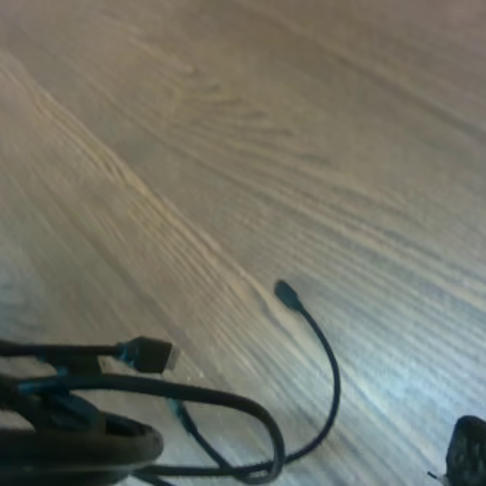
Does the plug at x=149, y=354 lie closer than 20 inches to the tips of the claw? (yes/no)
Yes

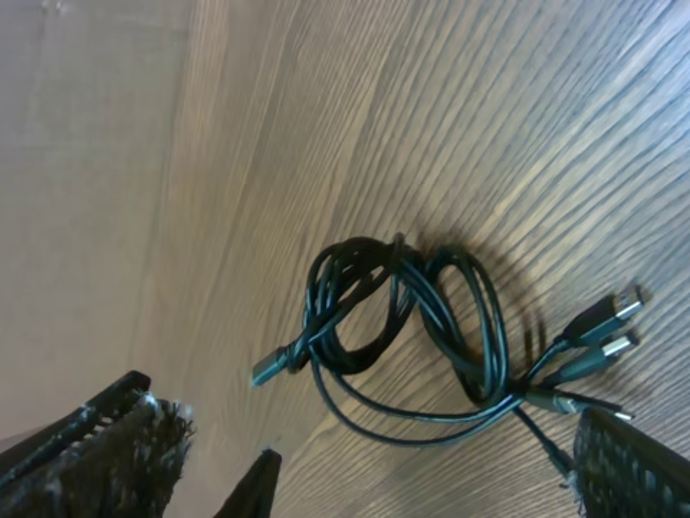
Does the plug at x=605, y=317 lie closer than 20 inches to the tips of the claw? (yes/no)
Yes

